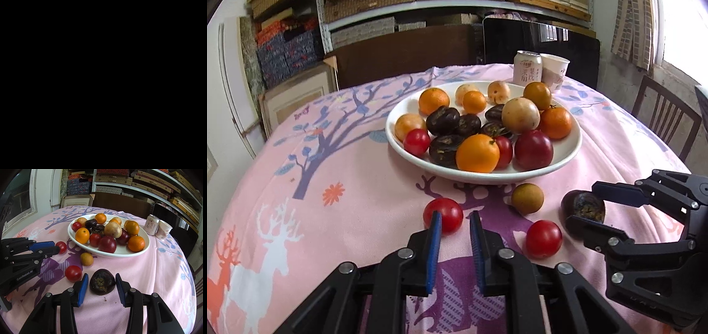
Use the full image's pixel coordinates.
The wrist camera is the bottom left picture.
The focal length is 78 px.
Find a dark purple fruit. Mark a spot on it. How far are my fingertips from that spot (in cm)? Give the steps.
Where the fingertips would meet: pixel (102, 277), depth ≈ 12.9 cm
Dark purple fruit: pixel (102, 281), depth ≈ 11.0 cm
Ahead = object depth - fingertip depth = 11.0 - 12.9 = -1.9 cm
Right of the fingertips ≈ 0.0 cm
Down from the fingertips ≈ 0.2 cm
Straight-line distance = √(ahead² + right² + down²) = √((-1.9)² + 0.0² + 0.2²) = 1.9 cm
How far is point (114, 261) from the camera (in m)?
0.18
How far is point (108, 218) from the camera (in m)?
0.32
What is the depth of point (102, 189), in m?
0.87
